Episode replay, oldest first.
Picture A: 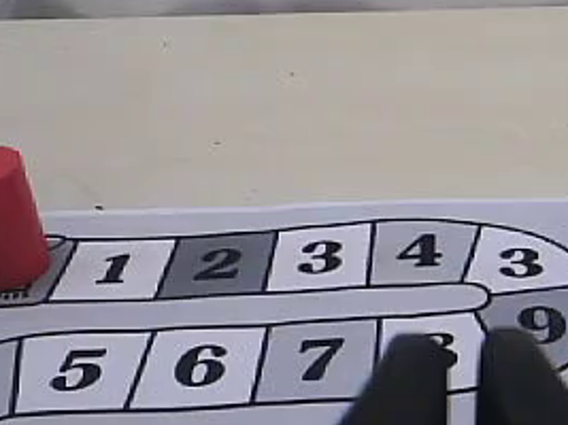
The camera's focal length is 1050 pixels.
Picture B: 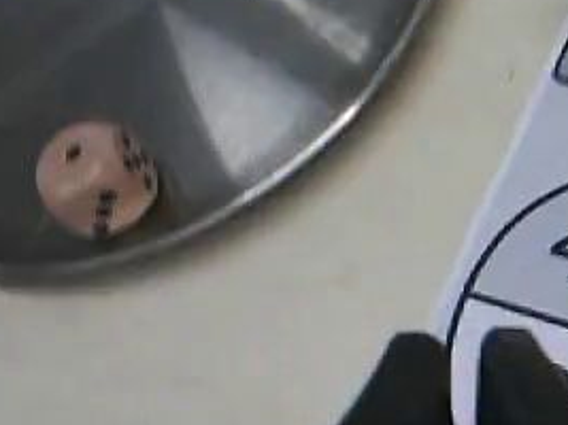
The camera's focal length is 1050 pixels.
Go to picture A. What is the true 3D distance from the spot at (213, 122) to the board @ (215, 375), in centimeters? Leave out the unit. 20.8
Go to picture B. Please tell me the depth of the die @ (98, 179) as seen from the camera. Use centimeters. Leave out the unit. 34.3
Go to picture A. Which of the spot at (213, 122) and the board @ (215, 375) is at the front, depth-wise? board @ (215, 375)
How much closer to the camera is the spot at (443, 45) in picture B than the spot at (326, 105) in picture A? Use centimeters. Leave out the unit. 23.3
